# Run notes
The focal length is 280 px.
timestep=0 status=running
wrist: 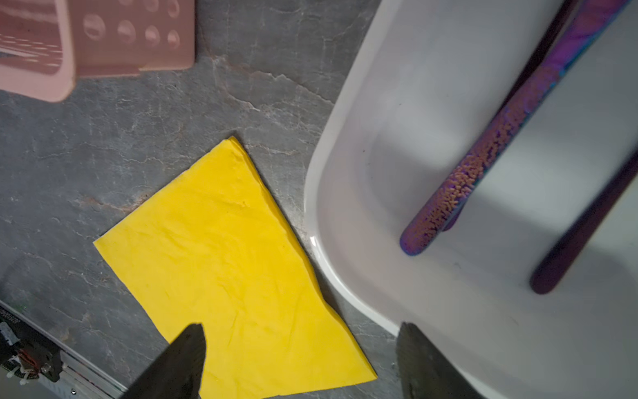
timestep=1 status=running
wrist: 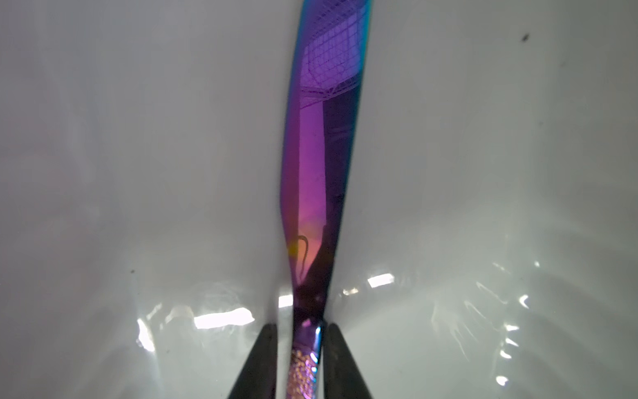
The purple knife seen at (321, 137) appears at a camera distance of 3 inches.
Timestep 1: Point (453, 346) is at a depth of 4 inches.
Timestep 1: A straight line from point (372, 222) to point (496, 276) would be 2 inches long.
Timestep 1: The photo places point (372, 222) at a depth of 3 inches.
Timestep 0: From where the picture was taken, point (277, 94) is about 6 inches away.
